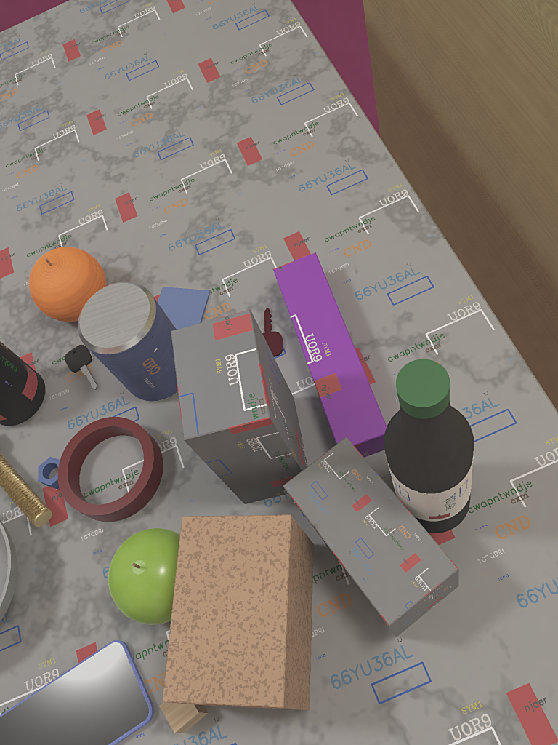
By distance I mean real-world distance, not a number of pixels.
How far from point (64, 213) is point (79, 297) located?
0.18m

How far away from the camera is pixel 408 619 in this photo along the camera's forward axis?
528mm

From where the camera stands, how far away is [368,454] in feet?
2.04

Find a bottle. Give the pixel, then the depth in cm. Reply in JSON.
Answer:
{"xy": [429, 448], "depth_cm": 44.1}

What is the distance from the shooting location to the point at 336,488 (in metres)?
0.55

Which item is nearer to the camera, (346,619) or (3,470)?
(346,619)

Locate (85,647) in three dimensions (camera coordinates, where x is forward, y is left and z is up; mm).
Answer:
(608, 167, -237)

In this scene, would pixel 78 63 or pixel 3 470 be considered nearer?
pixel 3 470

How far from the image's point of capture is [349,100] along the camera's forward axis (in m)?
0.82

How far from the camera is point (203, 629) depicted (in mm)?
496

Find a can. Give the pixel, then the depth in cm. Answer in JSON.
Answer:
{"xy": [131, 339], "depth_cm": 60.5}

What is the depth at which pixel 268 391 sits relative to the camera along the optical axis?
508mm

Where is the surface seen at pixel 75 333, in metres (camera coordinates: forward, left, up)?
(0.761, 0.219, 0.042)

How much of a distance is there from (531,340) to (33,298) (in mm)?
778

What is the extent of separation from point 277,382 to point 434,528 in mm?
174

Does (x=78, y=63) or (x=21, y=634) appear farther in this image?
(x=78, y=63)

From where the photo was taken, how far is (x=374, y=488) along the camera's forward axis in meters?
0.54

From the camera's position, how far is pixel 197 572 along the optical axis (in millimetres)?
515

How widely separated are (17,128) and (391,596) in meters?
0.77
